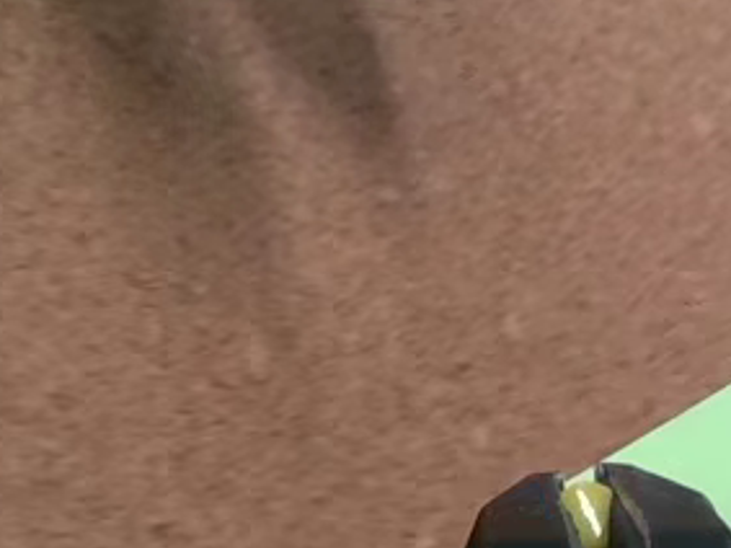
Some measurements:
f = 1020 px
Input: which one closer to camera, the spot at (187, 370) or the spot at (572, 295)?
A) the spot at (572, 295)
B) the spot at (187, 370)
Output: B
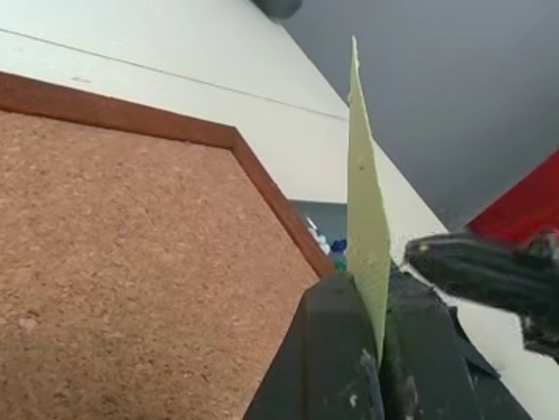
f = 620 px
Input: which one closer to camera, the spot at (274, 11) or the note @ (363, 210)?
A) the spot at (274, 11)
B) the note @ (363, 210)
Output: B
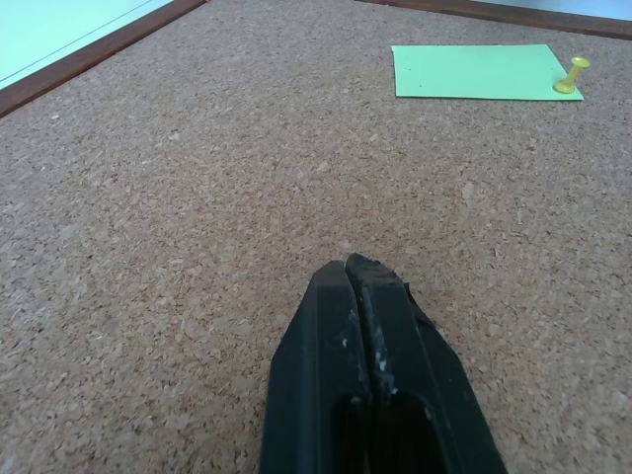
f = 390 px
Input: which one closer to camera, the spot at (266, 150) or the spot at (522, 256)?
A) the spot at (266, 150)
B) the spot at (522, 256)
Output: B
